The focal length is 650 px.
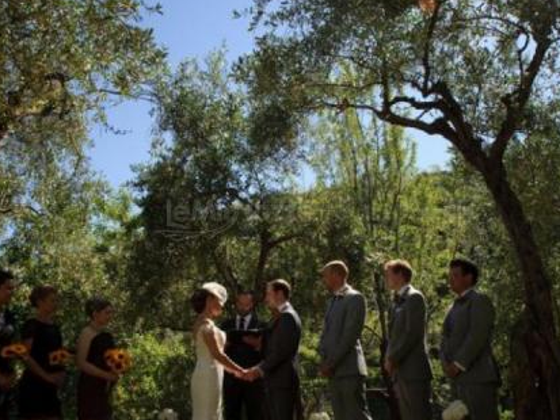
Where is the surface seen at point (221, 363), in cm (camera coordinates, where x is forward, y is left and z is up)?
(744, 67, -177)

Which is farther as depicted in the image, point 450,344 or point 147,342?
point 147,342

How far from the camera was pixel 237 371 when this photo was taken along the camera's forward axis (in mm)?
7506

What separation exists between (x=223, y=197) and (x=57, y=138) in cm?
370

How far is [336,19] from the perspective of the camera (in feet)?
31.1

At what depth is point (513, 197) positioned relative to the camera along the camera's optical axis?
304 inches

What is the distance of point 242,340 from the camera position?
8.96m

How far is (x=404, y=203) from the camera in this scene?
18.1 metres

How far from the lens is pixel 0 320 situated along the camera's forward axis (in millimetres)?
6727

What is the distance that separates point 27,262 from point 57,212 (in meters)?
3.11

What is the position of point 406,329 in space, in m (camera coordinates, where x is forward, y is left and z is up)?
(7.02, -1.33, -1.28)

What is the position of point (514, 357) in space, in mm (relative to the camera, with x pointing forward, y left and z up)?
(6872, -2411, -1520)

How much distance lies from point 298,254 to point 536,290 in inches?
294

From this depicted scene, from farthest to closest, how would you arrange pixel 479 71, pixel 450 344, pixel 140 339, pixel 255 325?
pixel 140 339 → pixel 479 71 → pixel 255 325 → pixel 450 344

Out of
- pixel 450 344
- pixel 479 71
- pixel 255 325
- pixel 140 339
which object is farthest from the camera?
pixel 140 339

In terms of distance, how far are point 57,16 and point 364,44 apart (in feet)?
15.4

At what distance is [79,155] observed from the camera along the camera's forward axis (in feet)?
34.2

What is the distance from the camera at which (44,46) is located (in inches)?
280

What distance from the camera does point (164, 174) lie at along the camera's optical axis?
13.4 metres

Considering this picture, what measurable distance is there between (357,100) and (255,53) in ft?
11.2

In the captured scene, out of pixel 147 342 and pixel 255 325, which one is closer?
pixel 255 325

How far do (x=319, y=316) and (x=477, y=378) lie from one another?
838 cm

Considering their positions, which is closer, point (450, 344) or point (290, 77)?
point (450, 344)
